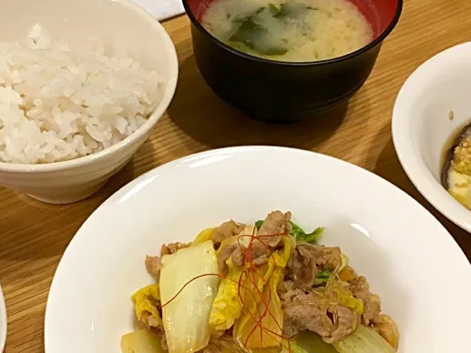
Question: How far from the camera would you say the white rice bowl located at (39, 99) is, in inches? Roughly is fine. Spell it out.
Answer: eighteen inches

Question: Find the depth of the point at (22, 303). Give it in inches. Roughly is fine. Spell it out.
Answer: eighteen inches

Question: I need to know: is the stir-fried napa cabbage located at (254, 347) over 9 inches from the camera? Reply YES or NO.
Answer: YES

